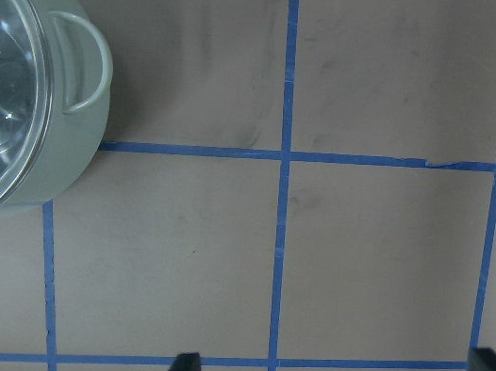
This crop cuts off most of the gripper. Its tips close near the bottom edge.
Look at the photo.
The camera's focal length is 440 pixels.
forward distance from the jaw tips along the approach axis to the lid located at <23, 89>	9.7 in.
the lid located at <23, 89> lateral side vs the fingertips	Left.
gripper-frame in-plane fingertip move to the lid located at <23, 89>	Left by 10.3 in, up by 5.3 in.
